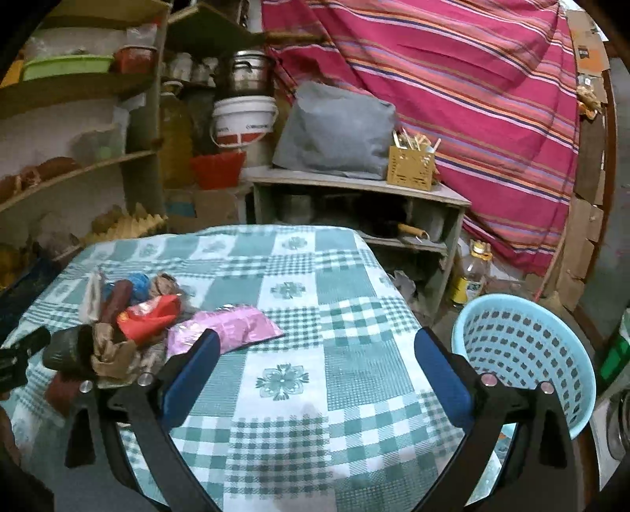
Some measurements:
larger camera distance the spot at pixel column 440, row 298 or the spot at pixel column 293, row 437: the spot at pixel column 440, row 298
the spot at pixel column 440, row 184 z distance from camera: 37 inches
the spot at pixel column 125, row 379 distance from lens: 6 inches
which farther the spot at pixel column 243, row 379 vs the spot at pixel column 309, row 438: the spot at pixel column 243, row 379
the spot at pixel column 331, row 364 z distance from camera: 9 inches
